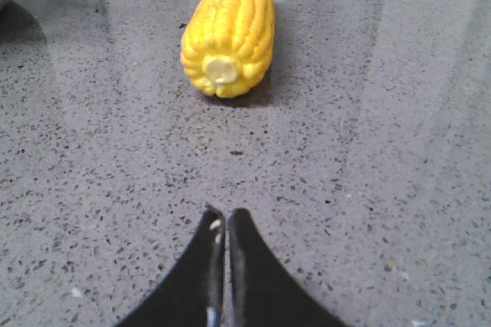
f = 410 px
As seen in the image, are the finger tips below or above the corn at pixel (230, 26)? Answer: In the image, the finger tips are below the corn at pixel (230, 26).
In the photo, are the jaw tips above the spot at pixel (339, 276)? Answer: Yes.
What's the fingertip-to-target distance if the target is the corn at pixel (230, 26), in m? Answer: I estimate 0.129 meters.
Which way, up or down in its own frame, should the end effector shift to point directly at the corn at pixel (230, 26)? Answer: The gripper should go up.
